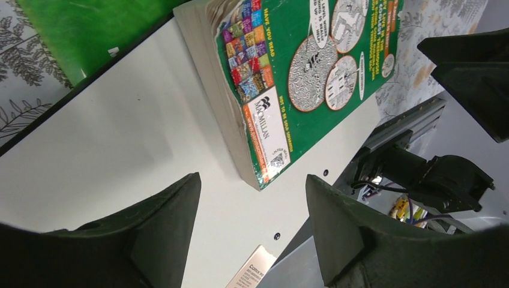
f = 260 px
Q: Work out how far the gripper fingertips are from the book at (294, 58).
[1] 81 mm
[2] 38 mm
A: [1] 81 mm
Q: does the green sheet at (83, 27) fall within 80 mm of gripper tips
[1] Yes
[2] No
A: [2] No
